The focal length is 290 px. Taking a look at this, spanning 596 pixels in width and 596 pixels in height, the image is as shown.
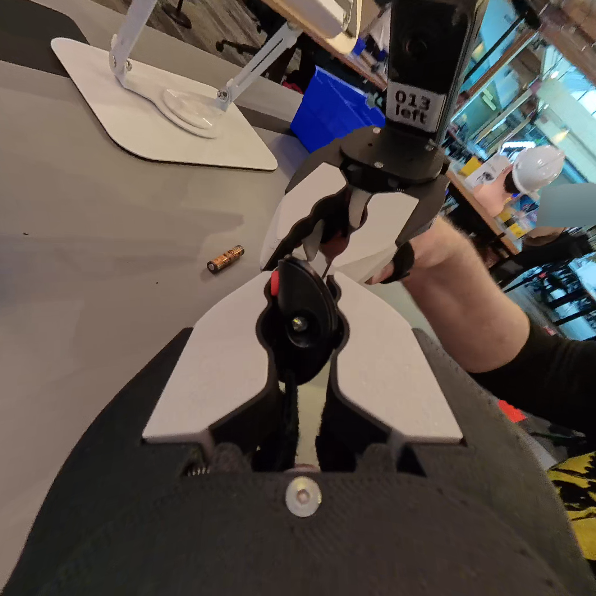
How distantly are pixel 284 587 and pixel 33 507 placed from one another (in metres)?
0.153

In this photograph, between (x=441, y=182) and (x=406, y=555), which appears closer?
(x=406, y=555)

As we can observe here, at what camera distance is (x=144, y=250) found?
0.229m

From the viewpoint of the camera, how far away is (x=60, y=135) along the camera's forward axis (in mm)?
240

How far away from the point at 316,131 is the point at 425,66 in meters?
0.384

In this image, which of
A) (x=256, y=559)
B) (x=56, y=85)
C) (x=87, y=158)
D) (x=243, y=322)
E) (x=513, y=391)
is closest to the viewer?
(x=256, y=559)

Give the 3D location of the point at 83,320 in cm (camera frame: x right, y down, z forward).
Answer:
(-13.1, 1.3, 17.9)

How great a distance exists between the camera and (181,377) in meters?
0.076

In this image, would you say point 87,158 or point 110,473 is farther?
point 87,158

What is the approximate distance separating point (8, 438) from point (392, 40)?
0.281 m

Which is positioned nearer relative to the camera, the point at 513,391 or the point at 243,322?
the point at 243,322

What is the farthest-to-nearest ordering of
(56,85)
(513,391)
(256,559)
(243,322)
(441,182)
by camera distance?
(513,391) > (56,85) > (441,182) > (243,322) > (256,559)

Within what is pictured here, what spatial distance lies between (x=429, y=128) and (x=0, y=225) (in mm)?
282

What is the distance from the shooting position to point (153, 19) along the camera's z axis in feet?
7.335

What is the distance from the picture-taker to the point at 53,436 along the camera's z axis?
144mm

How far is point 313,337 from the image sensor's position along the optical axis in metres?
0.092

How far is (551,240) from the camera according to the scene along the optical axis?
6.190ft

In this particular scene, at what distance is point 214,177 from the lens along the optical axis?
13.04 inches

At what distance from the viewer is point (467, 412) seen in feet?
0.217

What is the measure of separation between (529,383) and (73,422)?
448 millimetres

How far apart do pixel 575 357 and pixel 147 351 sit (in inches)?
17.71

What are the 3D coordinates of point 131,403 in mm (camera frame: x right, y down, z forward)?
(-40, 25, 70)

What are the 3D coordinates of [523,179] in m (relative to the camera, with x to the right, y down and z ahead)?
(1.130, -0.596, 1.426)
